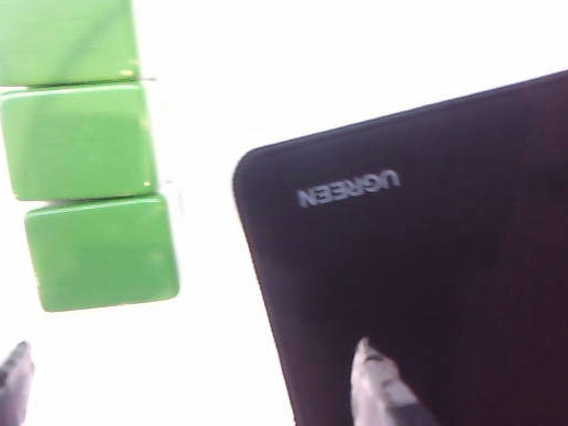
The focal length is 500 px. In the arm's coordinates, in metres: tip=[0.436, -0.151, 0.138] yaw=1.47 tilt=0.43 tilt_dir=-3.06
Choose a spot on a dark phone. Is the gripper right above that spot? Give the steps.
Dark phone: at (419, 231)
Spot straight below the gripper: (236, 241)
Offset right in the image ≈ 0.068 m
Offset up in the image ≈ 0.008 m
Image right, in the arm's axes = (cos(yaw), sin(yaw)) = (cos(1.47), sin(1.47)) = (0.101, 0.995)
Image up, in the arm's axes = (-sin(yaw), cos(yaw)) = (-0.995, 0.101)
Move = offset right × image right + offset up × image up = 0.068 × (0.101, 0.995) + 0.008 × (-0.995, 0.101) = (-0.001, 0.068) m
Target = tip + move = (0.436, -0.151) + (-0.001, 0.068) = (0.435, -0.083) m
Length of the move = √((-0.001)² + 0.068²) = 0.068 m
Lined up (within 0.02 m)? 0.068 ≥ 0.02, so no
